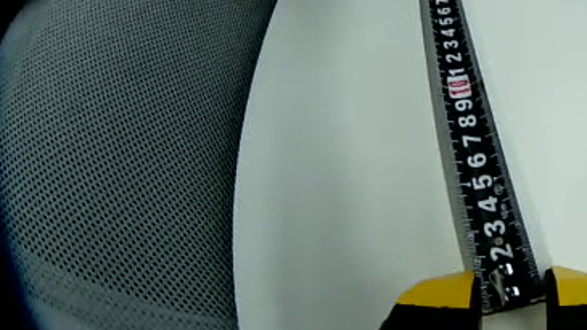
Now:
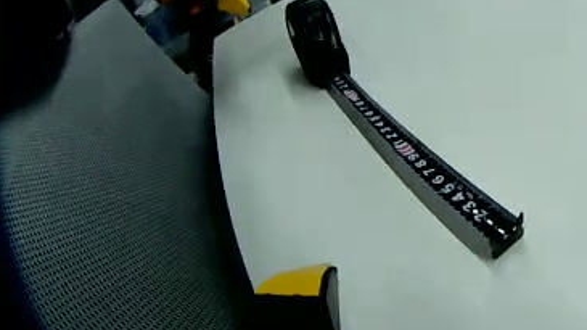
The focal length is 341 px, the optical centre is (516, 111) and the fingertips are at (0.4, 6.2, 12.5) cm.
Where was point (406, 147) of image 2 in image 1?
[463, 84]
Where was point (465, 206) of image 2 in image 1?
[482, 203]
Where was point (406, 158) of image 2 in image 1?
[450, 101]
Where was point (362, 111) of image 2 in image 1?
[436, 6]
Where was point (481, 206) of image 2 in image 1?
[502, 216]
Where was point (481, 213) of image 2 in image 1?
[497, 225]
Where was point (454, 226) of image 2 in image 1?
[457, 220]
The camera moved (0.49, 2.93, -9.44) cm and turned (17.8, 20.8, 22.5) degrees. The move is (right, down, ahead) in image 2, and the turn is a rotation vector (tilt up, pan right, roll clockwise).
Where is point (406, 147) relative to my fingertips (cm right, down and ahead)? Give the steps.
In image 1: (463, 84)
Lens distortion: small
Without the rotation = (463, 84) rotated by (-17.8, -20.8, -22.5) degrees = (335, 248)
Shift in y = 248 - 147 = 101 px
Pixels from centre = 248 - 111 = 137 px
Depth = (focal length * move down - pixels from centre * move ahead) / shift = (341 * 2.93 - 137 * (-9.44)) / 101 = (999.13 - (-1293.28)) / 101 = 2292.41 / 101 = 22.7 cm
Right of the camera ~ -7.7 cm
Down from the camera ~ 2.5 cm
Offset = (right, down, depth) - fingertips = (-7.7, 2.5, 22.7) - (0.4, 6.2, 12.5) = (-8.1, -3.7, 10.2) cm
Would closing now pinch that exact spot? no
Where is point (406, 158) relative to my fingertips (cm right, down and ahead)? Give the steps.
In image 1: (450, 101)
Lens distortion: small
Without the rotation = (450, 101) rotated by (-17.8, -20.8, -22.5) degrees = (324, 276)
Shift in y = 276 - 158 = 118 px
Pixels from centre = 276 - 111 = 165 px
Depth = (focal length * move down - pixels from centre * move ahead) / shift = (341 * 2.93 - 165 * (-9.44)) / 118 = (999.13 - (-1557.6)) / 118 = 2556.73 / 118 = 21.7 cm
Right of the camera ~ -7.3 cm
Down from the camera ~ 3.1 cm
Offset = (right, down, depth) - fingertips = (-7.3, 3.1, 21.7) - (0.4, 6.2, 12.5) = (-7.7, -3.1, 9.2) cm
Would closing now pinch that exact spot? no
